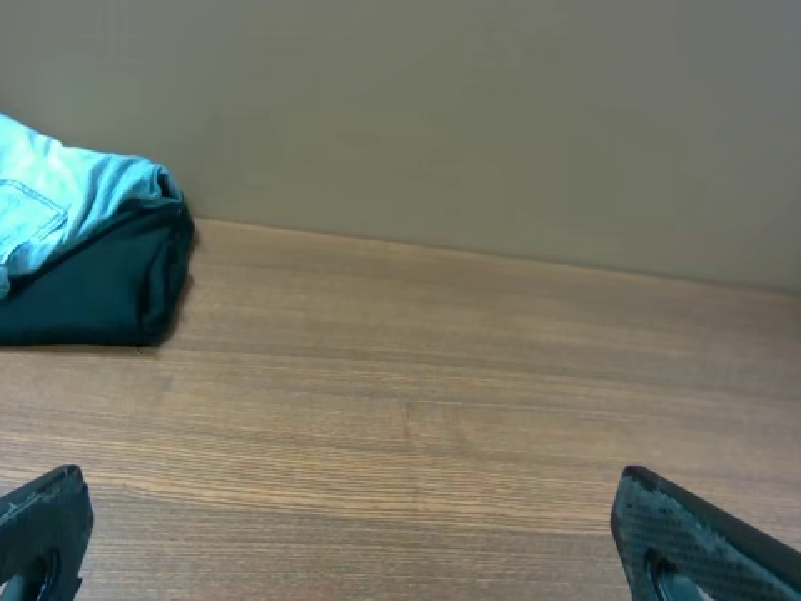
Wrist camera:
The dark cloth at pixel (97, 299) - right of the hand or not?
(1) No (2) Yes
1
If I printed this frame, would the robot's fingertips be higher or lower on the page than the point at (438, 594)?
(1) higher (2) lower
1
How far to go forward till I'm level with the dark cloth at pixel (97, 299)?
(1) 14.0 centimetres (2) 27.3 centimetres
2
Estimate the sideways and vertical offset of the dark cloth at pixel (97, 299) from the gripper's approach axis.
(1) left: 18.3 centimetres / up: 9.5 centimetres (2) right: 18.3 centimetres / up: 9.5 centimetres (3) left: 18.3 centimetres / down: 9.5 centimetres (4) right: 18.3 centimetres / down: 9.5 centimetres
3
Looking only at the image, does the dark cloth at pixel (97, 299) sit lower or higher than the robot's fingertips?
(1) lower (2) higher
2
